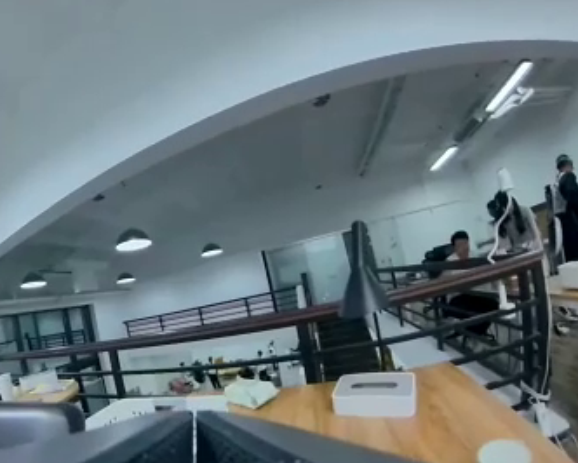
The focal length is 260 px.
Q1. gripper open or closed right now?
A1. looks closed

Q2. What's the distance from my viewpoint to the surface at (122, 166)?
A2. 150cm

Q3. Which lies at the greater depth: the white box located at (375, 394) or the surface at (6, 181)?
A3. the surface at (6, 181)

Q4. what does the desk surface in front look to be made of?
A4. It looks like wood or a wood-effect board.

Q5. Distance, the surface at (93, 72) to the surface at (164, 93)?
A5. 91cm

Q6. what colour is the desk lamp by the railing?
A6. black or dark grey

